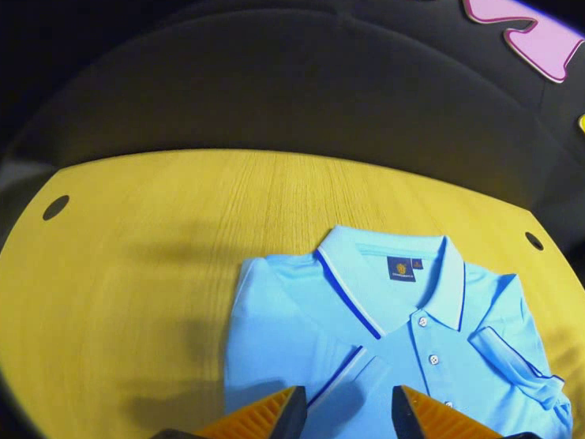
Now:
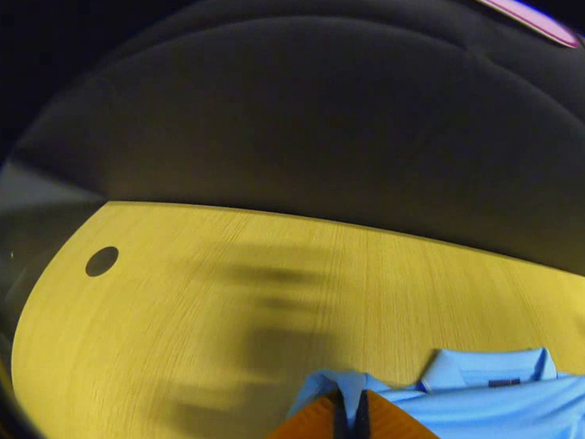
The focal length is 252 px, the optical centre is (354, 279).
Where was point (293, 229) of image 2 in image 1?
[211, 160]
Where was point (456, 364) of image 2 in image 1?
[351, 237]
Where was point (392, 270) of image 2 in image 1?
[295, 182]
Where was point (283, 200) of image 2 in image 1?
[203, 137]
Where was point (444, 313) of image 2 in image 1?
[342, 211]
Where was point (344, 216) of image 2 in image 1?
[254, 145]
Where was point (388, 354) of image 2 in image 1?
[289, 238]
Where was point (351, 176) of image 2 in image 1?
[258, 110]
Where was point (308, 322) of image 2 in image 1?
[220, 220]
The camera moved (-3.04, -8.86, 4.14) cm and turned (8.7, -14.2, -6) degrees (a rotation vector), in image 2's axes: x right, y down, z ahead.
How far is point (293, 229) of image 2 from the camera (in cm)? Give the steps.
In image 1: (211, 160)
Lens distortion: too large to triangulate
Depth ≈ 30.5 cm
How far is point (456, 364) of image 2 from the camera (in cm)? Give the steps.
In image 1: (351, 237)
Lens distortion: too large to triangulate
Depth ≈ 21.2 cm
